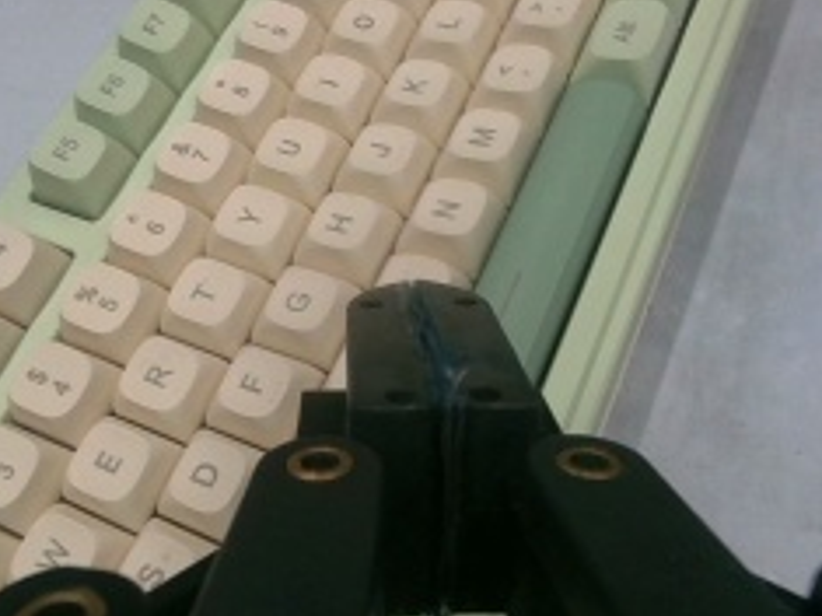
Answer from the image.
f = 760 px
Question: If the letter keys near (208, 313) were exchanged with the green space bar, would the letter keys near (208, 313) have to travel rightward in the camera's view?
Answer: yes

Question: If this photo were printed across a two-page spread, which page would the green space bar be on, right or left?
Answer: right

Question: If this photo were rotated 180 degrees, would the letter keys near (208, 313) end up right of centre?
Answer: yes

